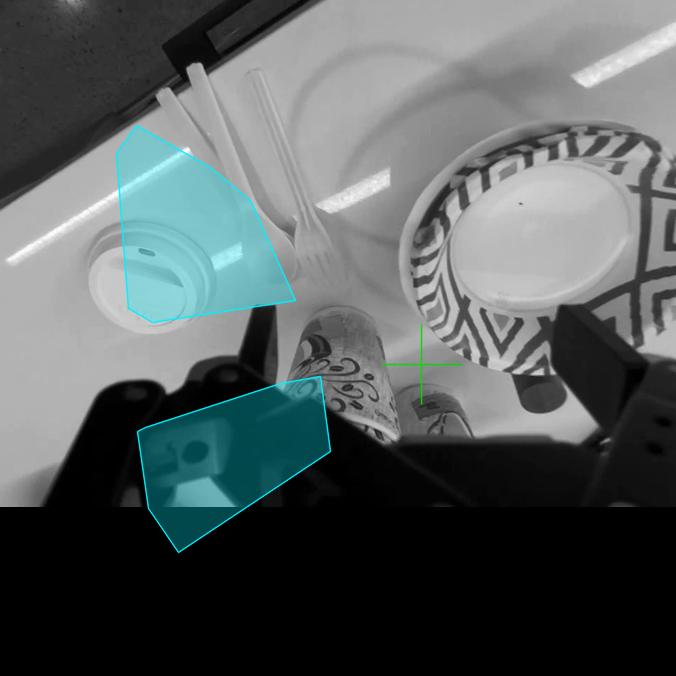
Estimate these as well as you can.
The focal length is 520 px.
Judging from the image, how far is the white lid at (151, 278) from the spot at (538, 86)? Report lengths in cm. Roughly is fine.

27

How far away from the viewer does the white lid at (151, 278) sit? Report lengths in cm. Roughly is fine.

35

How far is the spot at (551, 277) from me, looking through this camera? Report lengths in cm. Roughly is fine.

32

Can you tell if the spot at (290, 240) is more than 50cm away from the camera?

No.

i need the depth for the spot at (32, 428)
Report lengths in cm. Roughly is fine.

48

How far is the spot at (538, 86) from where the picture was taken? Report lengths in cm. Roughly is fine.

29

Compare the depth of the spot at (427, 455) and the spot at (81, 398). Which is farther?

spot at (81, 398)

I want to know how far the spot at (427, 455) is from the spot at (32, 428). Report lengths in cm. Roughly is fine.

51

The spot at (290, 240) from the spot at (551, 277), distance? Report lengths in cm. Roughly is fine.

16

